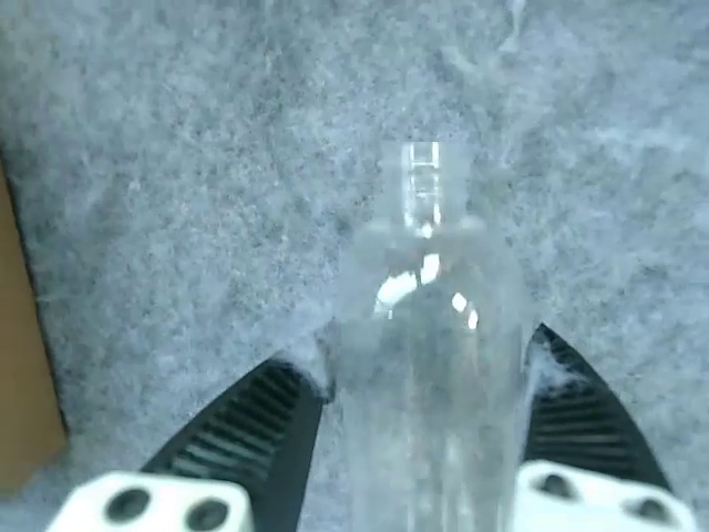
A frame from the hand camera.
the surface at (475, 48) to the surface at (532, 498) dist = 96 mm
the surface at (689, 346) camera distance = 131 mm
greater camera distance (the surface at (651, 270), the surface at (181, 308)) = the surface at (181, 308)
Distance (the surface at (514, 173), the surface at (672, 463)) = 95 mm
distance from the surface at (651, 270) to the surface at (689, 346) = 24 mm
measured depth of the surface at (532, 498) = 72 mm
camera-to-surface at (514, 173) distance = 125 mm
